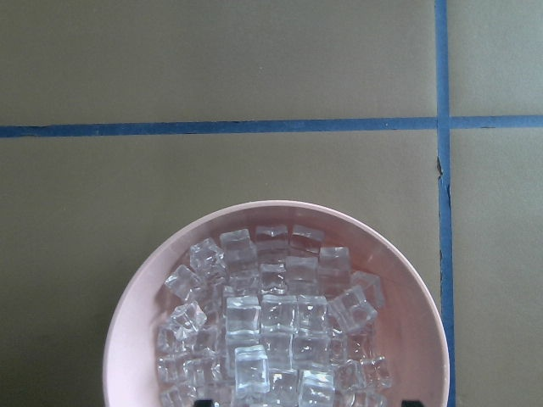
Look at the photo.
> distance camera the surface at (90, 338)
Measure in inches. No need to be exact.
13
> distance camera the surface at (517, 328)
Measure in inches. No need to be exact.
13
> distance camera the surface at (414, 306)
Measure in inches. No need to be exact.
10
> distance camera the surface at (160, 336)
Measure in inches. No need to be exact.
11
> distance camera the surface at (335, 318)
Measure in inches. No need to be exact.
11
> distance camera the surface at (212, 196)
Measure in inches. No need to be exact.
13
